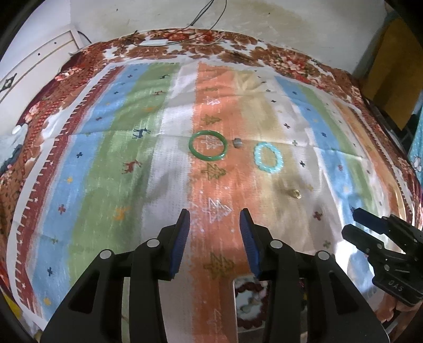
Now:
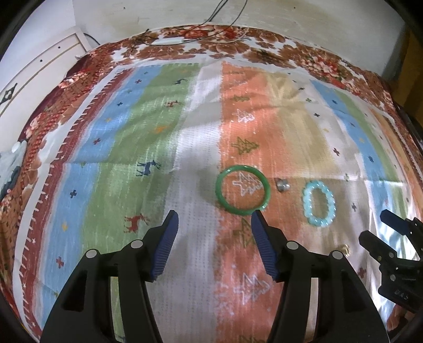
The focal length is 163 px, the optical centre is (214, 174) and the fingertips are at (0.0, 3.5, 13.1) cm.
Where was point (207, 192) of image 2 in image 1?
[183, 146]
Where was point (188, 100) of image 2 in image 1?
[170, 90]
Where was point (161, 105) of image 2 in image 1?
[149, 94]
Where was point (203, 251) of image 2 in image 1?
[179, 182]
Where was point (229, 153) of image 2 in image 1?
[199, 124]
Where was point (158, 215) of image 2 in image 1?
[148, 160]
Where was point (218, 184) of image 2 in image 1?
[190, 142]
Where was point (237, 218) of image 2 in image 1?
[204, 162]
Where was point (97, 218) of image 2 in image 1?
[100, 168]
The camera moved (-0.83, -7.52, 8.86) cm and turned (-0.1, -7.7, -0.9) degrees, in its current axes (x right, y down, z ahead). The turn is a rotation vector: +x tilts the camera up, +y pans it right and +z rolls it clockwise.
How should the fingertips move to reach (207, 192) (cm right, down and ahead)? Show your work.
Match in image 1: (183, 146)
Lens distortion: small
Without the rotation = (183, 146) rotated by (0.1, 7.7, 0.9) degrees = (206, 146)
Parallax in y = 146 − 192 = -46 px
Pixels from centre = 146 − 174 = -28 px
Depth = (focal length × move down − pixels from centre × move ahead) / parallax = (163 × (-7.52) − (-28) × 8.86) / (-46) = (-1225.76 − (-248.08)) / (-46) = -977.68 / (-46) = 21.3 cm
Right of the camera = (x − centre x) × depth / focal length = (207 − 214) × 21.3 / 163 = -0.9 cm
Down from the camera = (y − centre y) × depth / focal length = (192 − 174) × 21.3 / 163 = 2.4 cm
Offset = (right, down, depth) − fingertips = (-0.9, 2.4, 21.3) − (0.0, 3.5, 13.1) = (-0.9, -1.1, 8.2) cm
Between the fingers? no
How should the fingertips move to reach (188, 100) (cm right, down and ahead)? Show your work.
Match in image 1: (170, 90)
Lens distortion: too large to triangulate
Depth ≈ 31.1 cm
Right of the camera ≈ -5.4 cm
Down from the camera ≈ -15.4 cm
Offset = (right, down, depth) − fingertips = (-5.4, -15.4, 31.1) − (0.0, 3.5, 13.1) = (-5.4, -18.9, 18.0) cm
Between the fingers? no
